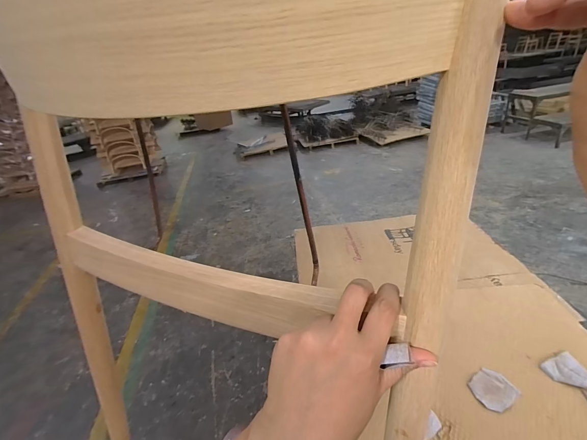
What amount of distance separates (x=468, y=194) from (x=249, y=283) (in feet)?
0.724

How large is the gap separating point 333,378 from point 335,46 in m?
0.220

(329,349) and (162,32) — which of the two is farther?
(329,349)

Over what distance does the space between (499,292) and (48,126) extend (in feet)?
4.963

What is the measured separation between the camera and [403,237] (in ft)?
5.611

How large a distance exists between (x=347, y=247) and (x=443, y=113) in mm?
1472

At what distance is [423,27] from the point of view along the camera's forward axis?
0.595 ft

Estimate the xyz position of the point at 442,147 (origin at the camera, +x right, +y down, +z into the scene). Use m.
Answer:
(0.101, -0.050, 0.208)

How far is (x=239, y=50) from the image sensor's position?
0.173 metres

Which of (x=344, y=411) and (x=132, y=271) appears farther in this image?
(x=132, y=271)

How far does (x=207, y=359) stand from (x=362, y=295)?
1902mm

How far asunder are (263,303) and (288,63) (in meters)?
0.228

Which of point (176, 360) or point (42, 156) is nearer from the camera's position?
point (42, 156)

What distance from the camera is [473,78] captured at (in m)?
0.189

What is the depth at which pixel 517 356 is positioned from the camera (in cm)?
100.4

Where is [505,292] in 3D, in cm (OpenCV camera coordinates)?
(87.2, 29.7, 125.6)

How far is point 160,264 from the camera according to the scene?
38.4 cm

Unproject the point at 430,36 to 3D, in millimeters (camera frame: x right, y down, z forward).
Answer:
(83, -111, 185)

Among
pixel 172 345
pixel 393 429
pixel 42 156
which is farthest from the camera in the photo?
pixel 172 345

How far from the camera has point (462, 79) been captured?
0.627 feet

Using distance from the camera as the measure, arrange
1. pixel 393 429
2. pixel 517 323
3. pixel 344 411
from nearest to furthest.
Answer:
pixel 344 411, pixel 393 429, pixel 517 323

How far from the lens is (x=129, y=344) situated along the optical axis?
2.113 m

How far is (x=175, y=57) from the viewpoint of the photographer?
7.01 inches
